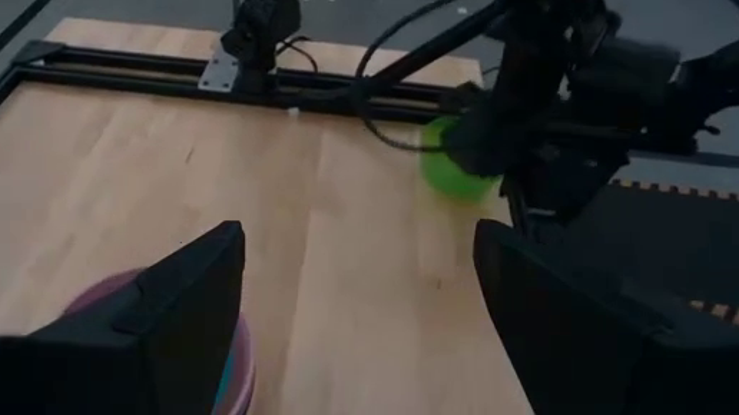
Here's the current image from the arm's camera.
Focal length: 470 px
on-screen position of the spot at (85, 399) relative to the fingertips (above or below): below
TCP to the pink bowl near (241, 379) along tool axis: 6.5 inches
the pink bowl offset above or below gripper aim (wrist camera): down 8.2 inches
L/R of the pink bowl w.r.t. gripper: left
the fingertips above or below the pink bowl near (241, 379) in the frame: above
